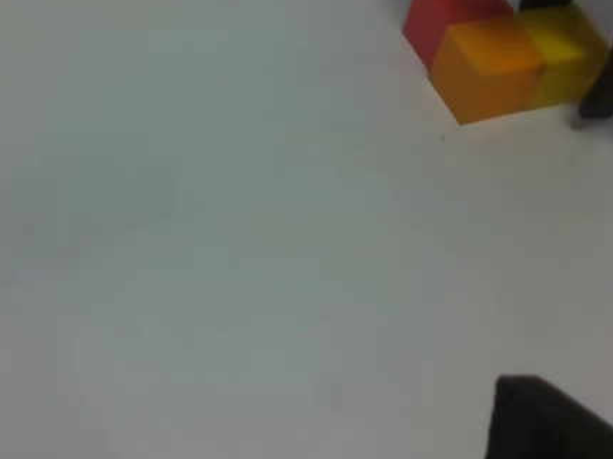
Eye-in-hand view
The photo places the yellow block @ (572, 47) at a depth of 45 cm.
The left/right gap between the gripper fingers and the orange block @ (486, 69) measures 14 cm to the right.
The arm's lateral step to align the jaws with the yellow block @ (572, 47) is 19 cm to the right.
